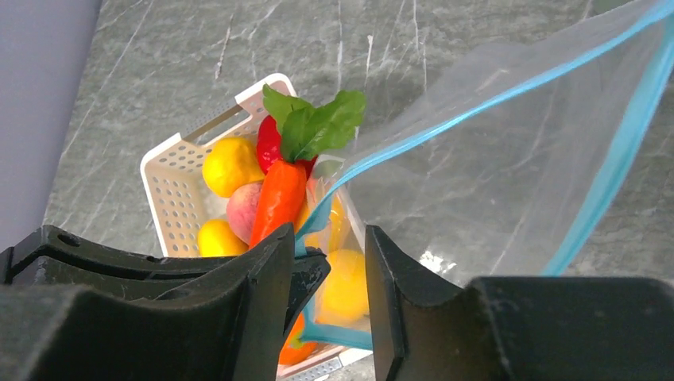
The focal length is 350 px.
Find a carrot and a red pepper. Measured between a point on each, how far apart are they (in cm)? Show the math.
Carrot: at (284, 184), depth ≈ 33.2 cm
Red pepper: at (268, 132), depth ≈ 38.2 cm
Offset across the image ≈ 6.4 cm
Depth offset = 38.2 - 33.2 = 5.0 cm
Straight-line distance = √(offset across the image² + depth offset²) = √(6.4² + 5.0²) = 8.1 cm
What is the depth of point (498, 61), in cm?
38.9
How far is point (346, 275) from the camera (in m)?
0.328
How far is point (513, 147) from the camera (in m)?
0.371
